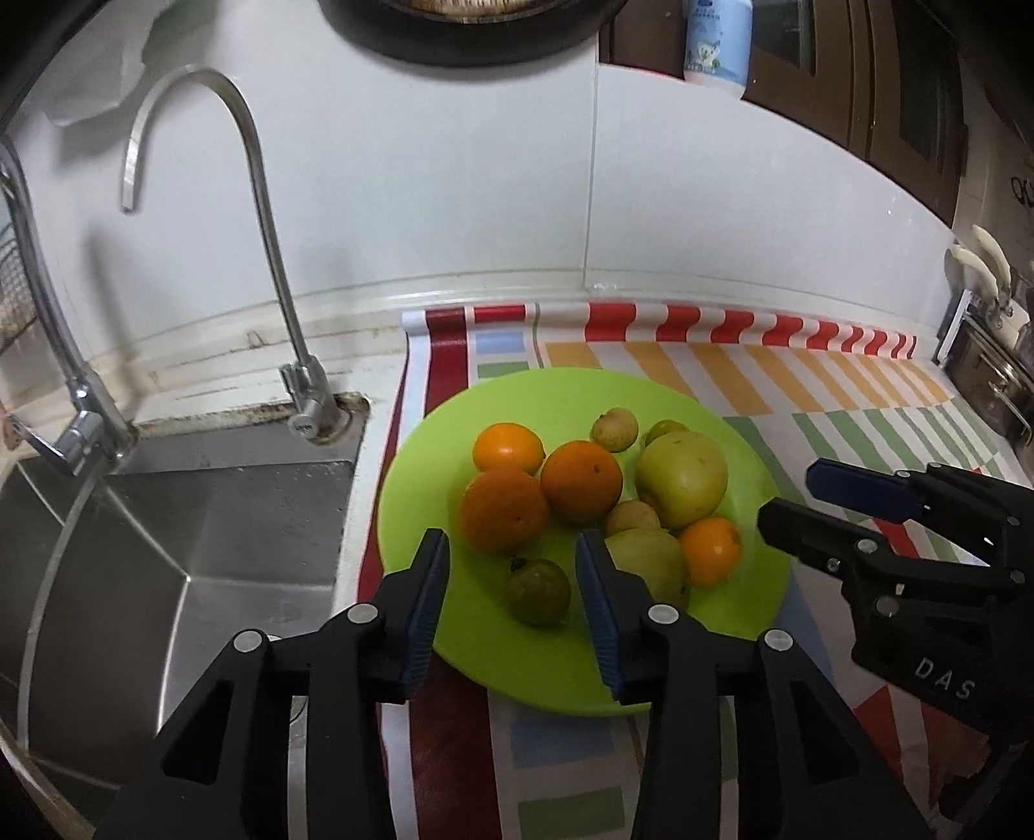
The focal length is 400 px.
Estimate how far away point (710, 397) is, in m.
0.290
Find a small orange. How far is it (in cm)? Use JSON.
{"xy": [711, 550], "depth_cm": 15.7}
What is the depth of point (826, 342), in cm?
36.1
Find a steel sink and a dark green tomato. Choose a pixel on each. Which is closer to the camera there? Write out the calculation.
Steel sink: at (193, 536), depth ~ 30.6 cm
Dark green tomato: at (538, 592), depth ~ 14.9 cm
Compare the depths: 14.9 < 30.6
Closer: dark green tomato
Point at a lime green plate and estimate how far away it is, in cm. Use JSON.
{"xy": [452, 431], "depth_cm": 23.3}
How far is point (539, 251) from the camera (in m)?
0.305
